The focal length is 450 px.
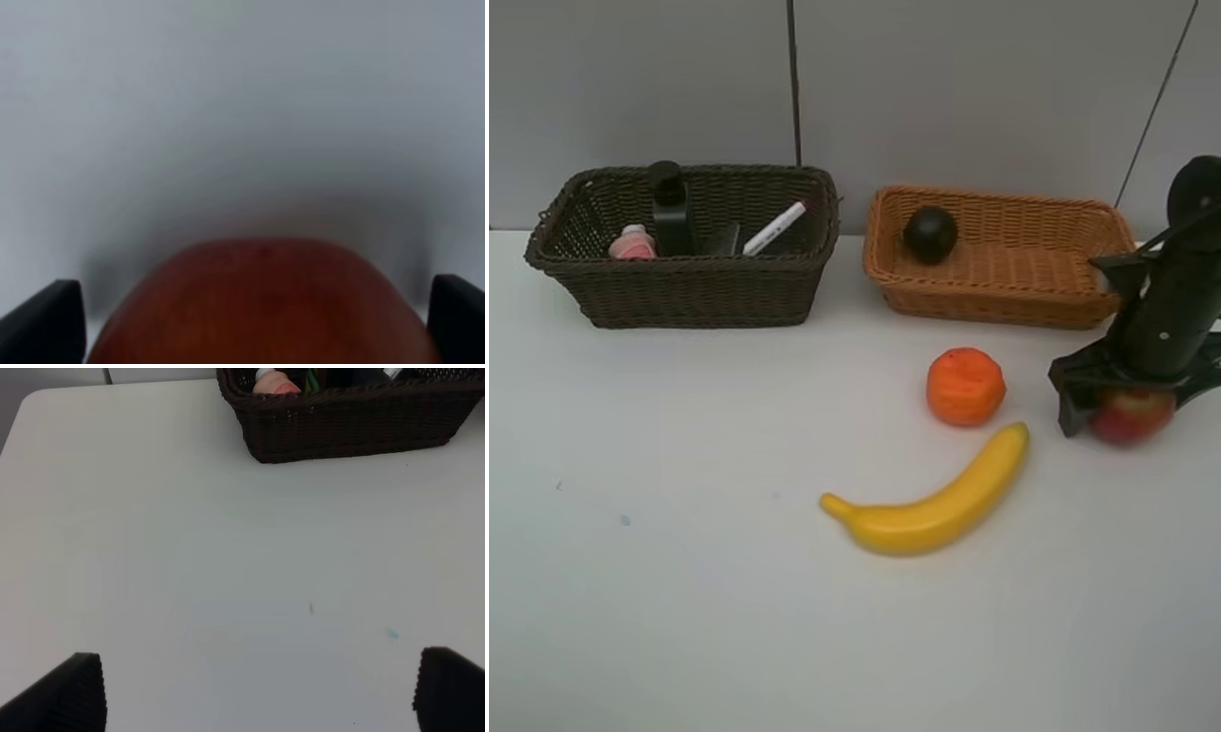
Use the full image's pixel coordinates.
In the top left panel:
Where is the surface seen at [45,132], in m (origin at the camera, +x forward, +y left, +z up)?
(0.129, 0.055, 0.015)

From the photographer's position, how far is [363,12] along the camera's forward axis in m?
0.12

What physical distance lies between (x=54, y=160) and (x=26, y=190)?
0.01 meters

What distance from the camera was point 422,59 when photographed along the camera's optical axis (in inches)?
4.94

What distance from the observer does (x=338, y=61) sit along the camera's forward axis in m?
0.12

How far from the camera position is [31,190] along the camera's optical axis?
13.4 cm

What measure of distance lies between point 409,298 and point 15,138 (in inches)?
5.05

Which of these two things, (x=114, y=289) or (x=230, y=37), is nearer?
(x=230, y=37)

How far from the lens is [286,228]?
0.14 m

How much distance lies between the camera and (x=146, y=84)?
12.6 cm

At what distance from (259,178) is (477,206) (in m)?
0.07

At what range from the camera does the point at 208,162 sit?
0.435 feet

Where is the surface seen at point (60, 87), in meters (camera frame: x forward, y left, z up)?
(0.126, 0.049, 0.027)

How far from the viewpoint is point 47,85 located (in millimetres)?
126
